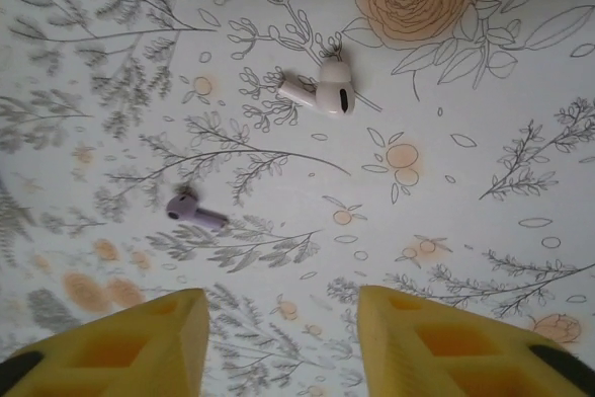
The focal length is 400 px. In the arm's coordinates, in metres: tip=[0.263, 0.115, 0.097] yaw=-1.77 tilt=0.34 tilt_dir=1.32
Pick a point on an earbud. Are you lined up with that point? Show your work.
Earbud: at (334, 98)
Spot straight below the gripper: (349, 153)
Gap right in the image ≈ -0.005 m
Gap up in the image ≈ 0.026 m
Image right, in the arm's axes = (cos(yaw), sin(yaw)) = (cos(-1.77), sin(-1.77)) = (-0.198, -0.980)
Image up, in the arm's axes = (-sin(yaw), cos(yaw)) = (0.980, -0.198)
Move = gap right * image right + gap up * image up = -0.005 * (-0.198, -0.980) + 0.026 * (0.980, -0.198) = (0.026, 0.000) m
Target = tip + move = (0.263, 0.115) + (0.026, 0.000) = (0.289, 0.115) m
Length of the move = sqrt(0.026^2 + 0.000^2) = 0.026 m
Lined up (within 0.02 m)? 0.026 >= 0.02, so no
